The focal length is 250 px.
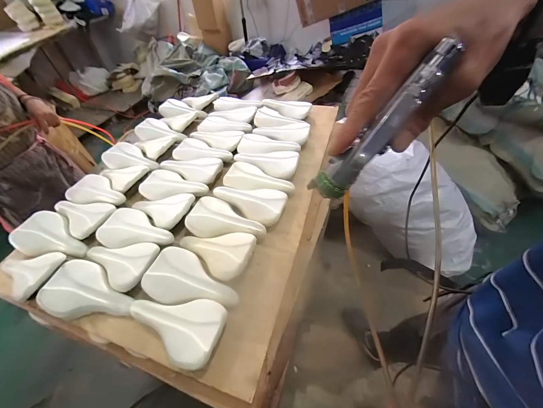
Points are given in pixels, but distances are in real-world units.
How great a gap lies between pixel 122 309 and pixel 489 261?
1.919 meters

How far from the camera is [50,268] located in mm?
614

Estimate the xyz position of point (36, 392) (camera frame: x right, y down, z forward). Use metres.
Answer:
(-1.218, 0.971, 1.268)

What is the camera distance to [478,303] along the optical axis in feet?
1.167

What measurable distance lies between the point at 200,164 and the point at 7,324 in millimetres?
1533

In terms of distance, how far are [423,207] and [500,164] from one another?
775mm

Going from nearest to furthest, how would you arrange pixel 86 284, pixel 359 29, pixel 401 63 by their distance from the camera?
pixel 401 63 → pixel 86 284 → pixel 359 29

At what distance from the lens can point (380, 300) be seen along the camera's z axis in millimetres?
1295

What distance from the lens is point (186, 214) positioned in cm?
71.2

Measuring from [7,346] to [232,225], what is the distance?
63.13 inches

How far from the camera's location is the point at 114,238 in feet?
2.231

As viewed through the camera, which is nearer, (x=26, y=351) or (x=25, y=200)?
(x=25, y=200)

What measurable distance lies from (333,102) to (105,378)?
2574mm

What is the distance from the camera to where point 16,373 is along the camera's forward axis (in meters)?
1.273

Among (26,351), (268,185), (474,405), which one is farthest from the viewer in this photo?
(26,351)

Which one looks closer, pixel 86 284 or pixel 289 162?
pixel 86 284

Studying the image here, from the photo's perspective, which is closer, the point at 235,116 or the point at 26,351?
the point at 235,116

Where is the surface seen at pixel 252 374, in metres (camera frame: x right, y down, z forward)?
(-0.037, 0.330, 0.475)

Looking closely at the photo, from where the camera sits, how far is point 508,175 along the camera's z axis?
1592 mm

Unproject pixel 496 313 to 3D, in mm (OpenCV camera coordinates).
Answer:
(310, 150, 339)

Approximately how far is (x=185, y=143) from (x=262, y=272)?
2.064 ft

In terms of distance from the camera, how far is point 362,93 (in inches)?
7.39

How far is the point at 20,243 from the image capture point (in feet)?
2.286
